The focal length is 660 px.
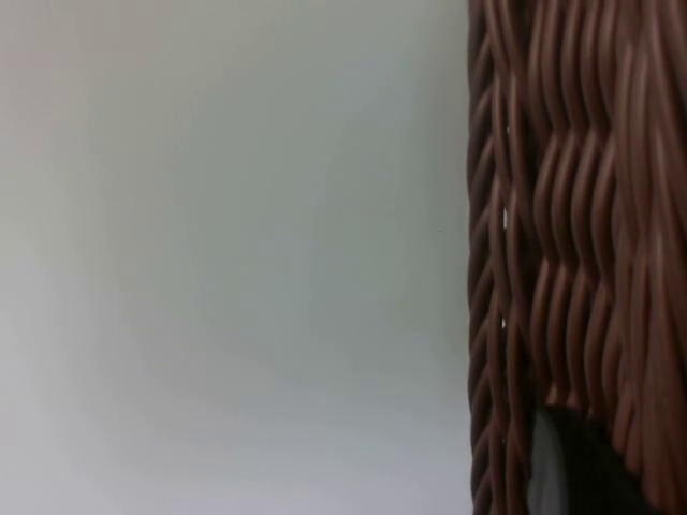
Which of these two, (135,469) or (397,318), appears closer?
(135,469)

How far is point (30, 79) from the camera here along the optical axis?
293 millimetres

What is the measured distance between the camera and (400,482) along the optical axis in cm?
36.6

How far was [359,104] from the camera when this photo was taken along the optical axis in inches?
14.19

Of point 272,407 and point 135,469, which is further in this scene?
point 272,407

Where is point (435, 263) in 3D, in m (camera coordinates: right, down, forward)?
(0.050, -0.003, 0.379)

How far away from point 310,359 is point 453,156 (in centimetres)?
14.6

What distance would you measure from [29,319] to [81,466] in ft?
0.23

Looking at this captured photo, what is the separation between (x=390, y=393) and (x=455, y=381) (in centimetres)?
4.3

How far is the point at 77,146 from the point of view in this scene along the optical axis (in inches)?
11.82

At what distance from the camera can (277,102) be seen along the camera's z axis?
34.0cm

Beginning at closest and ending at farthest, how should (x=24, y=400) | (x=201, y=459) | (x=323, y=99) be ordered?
(x=24, y=400) → (x=201, y=459) → (x=323, y=99)

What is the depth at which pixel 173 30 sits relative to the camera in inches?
12.57

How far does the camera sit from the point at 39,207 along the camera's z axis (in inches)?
11.54

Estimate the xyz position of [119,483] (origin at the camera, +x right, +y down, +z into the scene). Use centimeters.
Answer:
(-10.5, 9.8, 30.5)

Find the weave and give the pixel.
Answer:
(580, 215)

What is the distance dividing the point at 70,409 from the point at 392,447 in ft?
0.55

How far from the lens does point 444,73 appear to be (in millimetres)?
384
